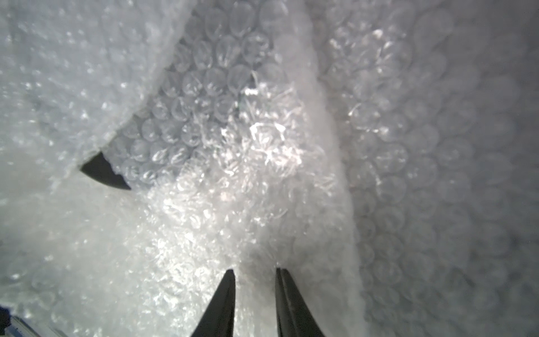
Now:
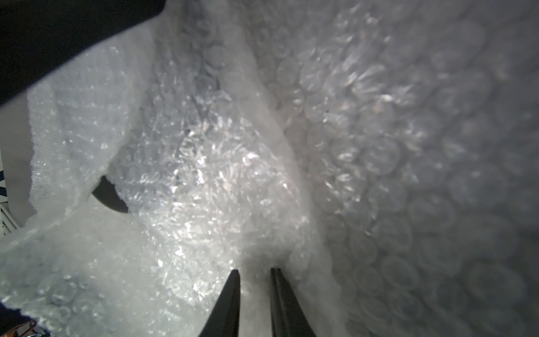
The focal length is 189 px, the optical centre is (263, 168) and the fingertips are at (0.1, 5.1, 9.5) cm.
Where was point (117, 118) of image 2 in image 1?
[129, 73]
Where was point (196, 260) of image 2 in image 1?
[206, 246]
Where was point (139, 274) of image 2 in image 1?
[132, 254]
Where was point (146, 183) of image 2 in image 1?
[161, 161]
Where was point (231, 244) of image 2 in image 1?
[251, 236]
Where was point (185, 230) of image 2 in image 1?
[202, 217]
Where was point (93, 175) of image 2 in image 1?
[93, 142]
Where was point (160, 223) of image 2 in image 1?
[174, 207]
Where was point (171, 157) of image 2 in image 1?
[194, 133]
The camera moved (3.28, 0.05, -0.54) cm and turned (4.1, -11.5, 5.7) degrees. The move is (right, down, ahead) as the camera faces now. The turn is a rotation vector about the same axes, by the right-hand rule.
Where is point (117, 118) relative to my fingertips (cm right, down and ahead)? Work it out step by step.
Same point in image 1: (129, 73)
Lens distortion: small
Without the rotation = (129, 73) rotated by (-4.1, 11.5, -5.7) degrees = (176, 109)
Parallax in x = 176 - 117 = 59 px
Pixels from centre = 176 - 263 = -87 px
Depth = (focal length * move right - pixels from centre * move ahead) / parallax = (189 * 3.28 - (-87) * (-0.54)) / 59 = (619.92 - 46.98) / 59 = 572.94 / 59 = 9.7 cm
Right of the camera ~ -7.5 cm
Down from the camera ~ -2.4 cm
From the fingertips = (right, down, depth) - fingertips = (-7.5, -2.4, 9.7) - (0.1, 5.1, 9.5) = (-7.6, -7.5, 0.2) cm
Between the fingers? no
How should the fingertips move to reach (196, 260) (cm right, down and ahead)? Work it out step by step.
Same point in image 1: (206, 246)
Lens distortion: small
Without the rotation = (206, 246) rotated by (-4.1, 11.5, -5.7) degrees = (253, 263)
Parallax in x = 253 - 196 = 57 px
Pixels from centre = 253 - 263 = -10 px
Depth = (focal length * move right - pixels from centre * move ahead) / parallax = (189 * 3.28 - (-10) * (-0.54)) / 57 = (619.92 - 5.4) / 57 = 614.52 / 57 = 10.8 cm
Right of the camera ~ -3.8 cm
Down from the camera ~ 4.9 cm
From the fingertips = (right, down, depth) - fingertips = (-3.8, 4.9, 10.8) - (0.1, 5.1, 9.5) = (-3.9, -0.2, 1.3) cm
Between the fingers? maybe
